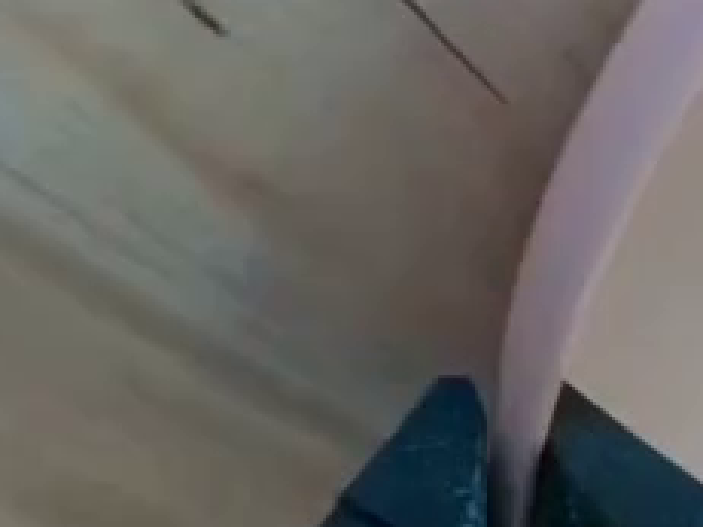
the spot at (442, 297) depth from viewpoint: 11.4 centimetres
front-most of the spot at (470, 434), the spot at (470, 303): the spot at (470, 434)
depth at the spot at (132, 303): 10.2 centimetres
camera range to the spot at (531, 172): 10.9 centimetres
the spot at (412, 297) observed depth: 11.3 centimetres
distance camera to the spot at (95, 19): 8.6 centimetres
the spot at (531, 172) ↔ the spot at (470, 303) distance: 1.7 centimetres
